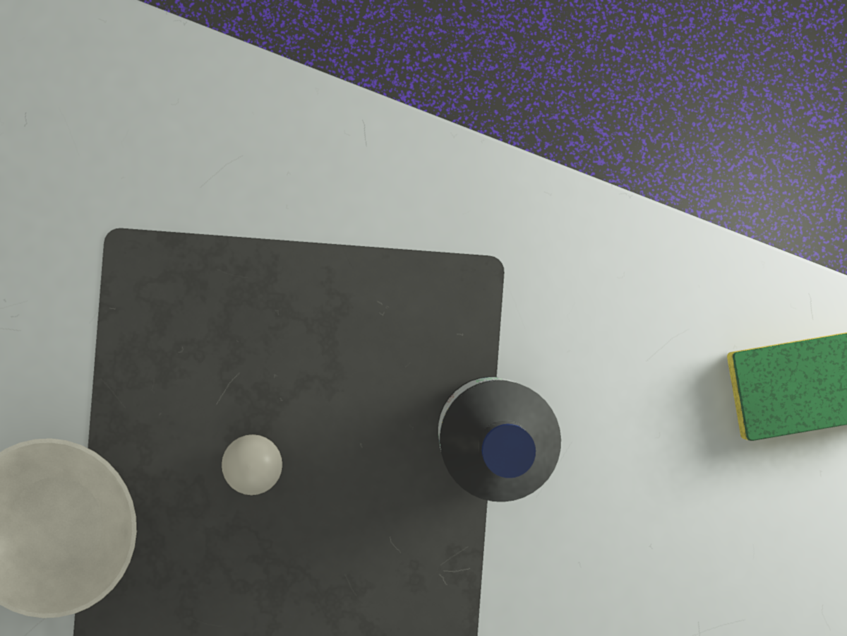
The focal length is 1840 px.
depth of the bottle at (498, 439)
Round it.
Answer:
approximately 104 cm
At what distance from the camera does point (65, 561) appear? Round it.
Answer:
approximately 133 cm
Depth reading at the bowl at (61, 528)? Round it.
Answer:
approximately 133 cm
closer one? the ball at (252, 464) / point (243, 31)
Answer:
the ball at (252, 464)
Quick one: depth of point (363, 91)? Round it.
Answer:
approximately 134 cm
